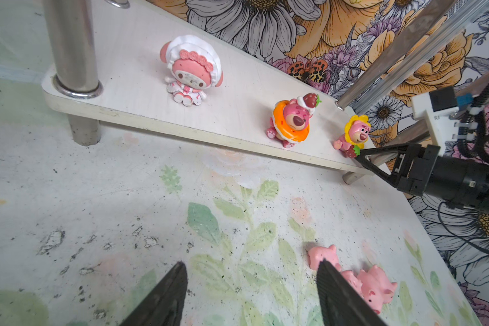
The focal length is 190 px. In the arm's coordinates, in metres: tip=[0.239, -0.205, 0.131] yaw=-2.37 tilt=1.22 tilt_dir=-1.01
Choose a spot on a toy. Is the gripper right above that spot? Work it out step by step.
Toy: at (191, 57)
Where the gripper would land: (184, 304)
Offset right in the image ≈ -0.062 m, ignoring height (the point only appears right of the landing spot because of the viewpoint)
Offset up in the image ≈ 0.156 m
Image right, in the arm's axes = (cos(yaw), sin(yaw)) = (cos(-2.37), sin(-2.37)) = (-0.717, -0.697)
Image up, in the arm's axes = (-sin(yaw), cos(yaw)) = (0.697, -0.717)
Move = offset right * image right + offset up * image up = -0.062 * (-0.717, -0.697) + 0.156 * (0.697, -0.717) = (0.153, -0.069) m
Target = tip + move = (0.239, -0.205) + (0.153, -0.069) = (0.392, -0.274) m
Distance to move = sqrt(0.153^2 + (-0.069)^2) = 0.168 m
Lined up (within 0.02 m)? 0.168 >= 0.02, so no
